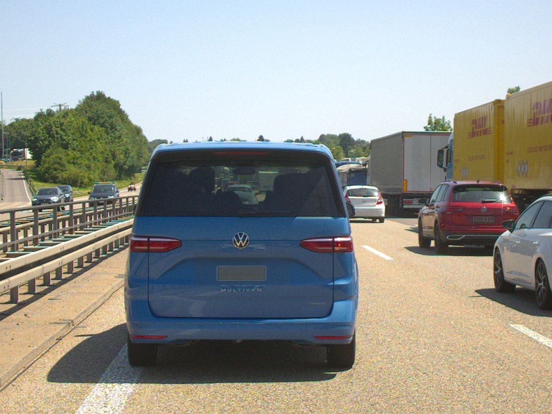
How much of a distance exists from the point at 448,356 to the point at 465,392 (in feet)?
6.51

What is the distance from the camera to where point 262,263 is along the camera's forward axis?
10.3 metres

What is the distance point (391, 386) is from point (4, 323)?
520 centimetres

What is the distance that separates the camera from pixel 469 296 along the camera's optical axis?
1833 centimetres

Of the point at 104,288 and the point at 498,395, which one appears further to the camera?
the point at 104,288

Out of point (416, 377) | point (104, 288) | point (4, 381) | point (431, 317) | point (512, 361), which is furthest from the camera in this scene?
point (104, 288)

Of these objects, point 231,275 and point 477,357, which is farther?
point 477,357

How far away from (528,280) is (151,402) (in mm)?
9345

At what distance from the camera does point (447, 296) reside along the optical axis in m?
18.2

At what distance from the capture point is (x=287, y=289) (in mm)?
10307

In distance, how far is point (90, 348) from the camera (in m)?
12.5

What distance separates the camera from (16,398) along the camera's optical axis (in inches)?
379

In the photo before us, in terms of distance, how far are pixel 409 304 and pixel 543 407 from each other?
7.73 m

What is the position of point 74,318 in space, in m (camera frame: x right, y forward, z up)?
(-2.20, 14.56, -1.20)

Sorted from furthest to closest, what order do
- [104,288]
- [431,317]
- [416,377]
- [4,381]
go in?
1. [104,288]
2. [431,317]
3. [416,377]
4. [4,381]

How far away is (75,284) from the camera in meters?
18.9

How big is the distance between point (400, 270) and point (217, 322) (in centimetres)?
1327

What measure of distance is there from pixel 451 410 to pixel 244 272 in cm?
202

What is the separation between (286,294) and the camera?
406 inches

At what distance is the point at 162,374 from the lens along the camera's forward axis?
35.3ft

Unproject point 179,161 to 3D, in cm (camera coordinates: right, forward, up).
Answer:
(-75, 1038, 35)

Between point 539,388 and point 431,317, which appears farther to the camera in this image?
point 431,317

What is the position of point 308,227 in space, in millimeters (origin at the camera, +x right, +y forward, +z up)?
(249, 10334, -156)
